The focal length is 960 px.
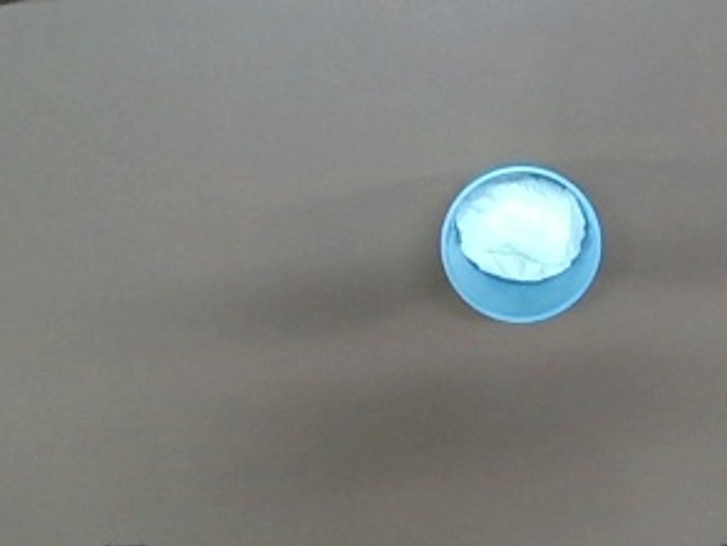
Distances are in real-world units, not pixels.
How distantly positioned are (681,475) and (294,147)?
0.319 m

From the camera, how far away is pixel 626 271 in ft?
1.894

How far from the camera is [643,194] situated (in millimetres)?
565

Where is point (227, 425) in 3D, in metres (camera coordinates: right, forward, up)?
(-0.082, 0.623, -0.094)

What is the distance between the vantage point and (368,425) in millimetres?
615

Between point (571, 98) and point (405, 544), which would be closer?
point (571, 98)

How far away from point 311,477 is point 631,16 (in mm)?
347

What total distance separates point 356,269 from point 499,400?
122mm

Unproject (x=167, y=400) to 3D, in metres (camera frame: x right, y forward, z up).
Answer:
(-0.118, 0.623, -0.078)

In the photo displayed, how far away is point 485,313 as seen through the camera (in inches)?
21.02

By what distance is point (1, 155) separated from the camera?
23.43 inches

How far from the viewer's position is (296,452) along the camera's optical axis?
624 mm

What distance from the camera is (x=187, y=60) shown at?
57.1cm

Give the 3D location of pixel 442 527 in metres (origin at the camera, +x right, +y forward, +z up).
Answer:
(0.053, 0.627, -0.162)

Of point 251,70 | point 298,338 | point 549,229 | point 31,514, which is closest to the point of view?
point 549,229

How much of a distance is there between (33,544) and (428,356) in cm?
27.9

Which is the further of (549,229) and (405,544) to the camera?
(405,544)

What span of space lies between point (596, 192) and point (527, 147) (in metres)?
0.050

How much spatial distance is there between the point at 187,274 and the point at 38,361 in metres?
0.108

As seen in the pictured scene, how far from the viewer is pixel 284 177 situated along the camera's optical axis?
583 millimetres

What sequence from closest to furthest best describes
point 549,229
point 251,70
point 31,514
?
point 549,229
point 251,70
point 31,514

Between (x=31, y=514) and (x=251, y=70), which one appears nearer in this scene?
(x=251, y=70)

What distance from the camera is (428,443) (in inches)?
24.20
